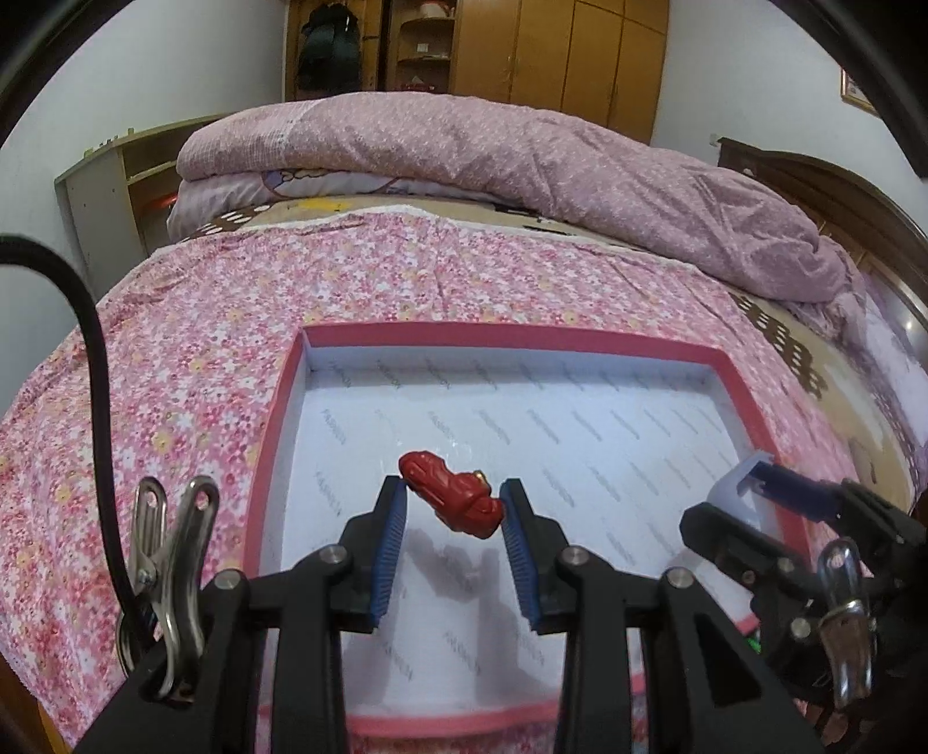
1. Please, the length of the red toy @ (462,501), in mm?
38 millimeters
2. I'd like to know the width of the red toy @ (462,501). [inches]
0.7 inches
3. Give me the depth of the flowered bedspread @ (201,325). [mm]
218 millimeters
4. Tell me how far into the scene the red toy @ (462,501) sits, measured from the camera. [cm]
11.1 centimeters
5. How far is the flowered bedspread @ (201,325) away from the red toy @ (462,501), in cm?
23.7 centimeters
